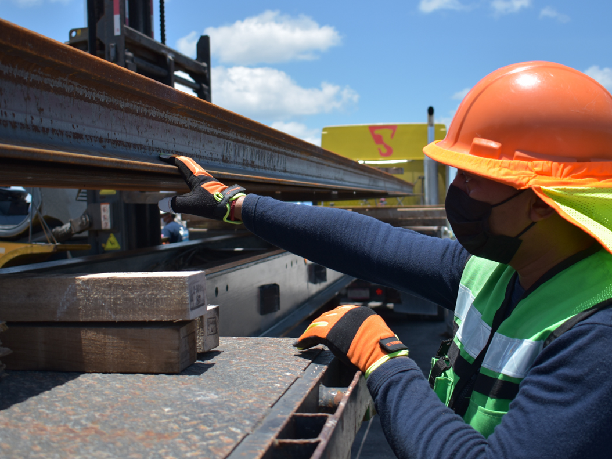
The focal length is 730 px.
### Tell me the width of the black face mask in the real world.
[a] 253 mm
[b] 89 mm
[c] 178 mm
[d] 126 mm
[d]

